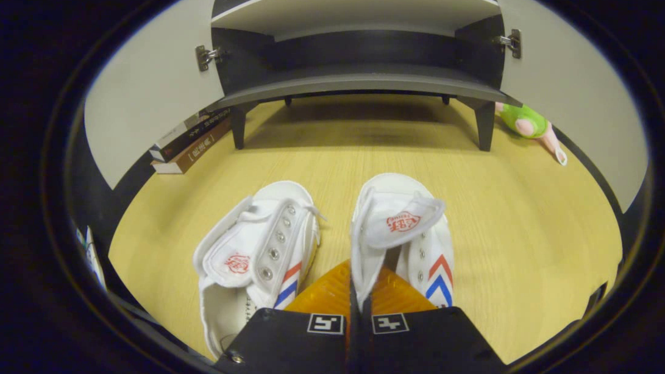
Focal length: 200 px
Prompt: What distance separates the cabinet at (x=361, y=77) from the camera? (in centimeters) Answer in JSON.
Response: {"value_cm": 20.6}

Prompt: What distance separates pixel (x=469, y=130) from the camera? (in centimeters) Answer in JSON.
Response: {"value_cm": 29.7}

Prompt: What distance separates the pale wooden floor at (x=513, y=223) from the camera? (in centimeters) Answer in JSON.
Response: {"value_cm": 14.7}

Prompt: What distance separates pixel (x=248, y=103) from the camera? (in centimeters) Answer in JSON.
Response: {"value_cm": 29.2}

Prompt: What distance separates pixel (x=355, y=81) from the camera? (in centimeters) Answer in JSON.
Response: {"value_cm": 19.8}

